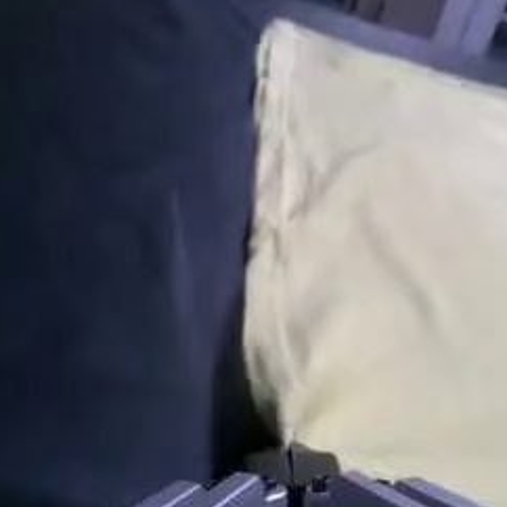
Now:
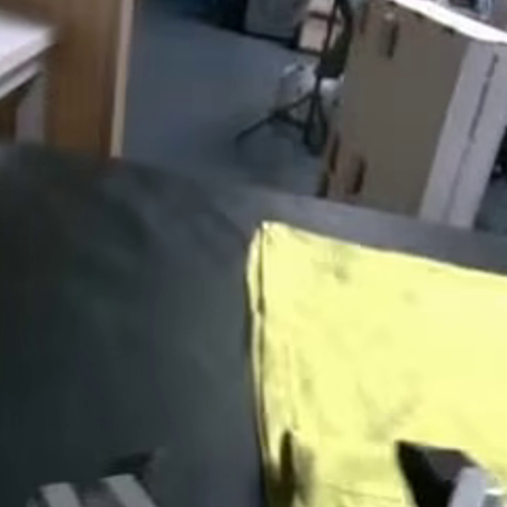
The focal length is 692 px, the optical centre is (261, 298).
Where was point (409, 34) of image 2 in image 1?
out of view
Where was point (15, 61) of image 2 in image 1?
out of view
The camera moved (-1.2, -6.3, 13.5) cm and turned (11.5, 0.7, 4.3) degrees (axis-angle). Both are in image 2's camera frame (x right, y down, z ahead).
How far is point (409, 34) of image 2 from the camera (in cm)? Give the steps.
Match in image 1: out of view, so can't triangulate
Depth ≈ 134.7 cm
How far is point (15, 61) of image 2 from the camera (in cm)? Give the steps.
Match in image 1: out of view, so can't triangulate
Depth ≈ 86.9 cm
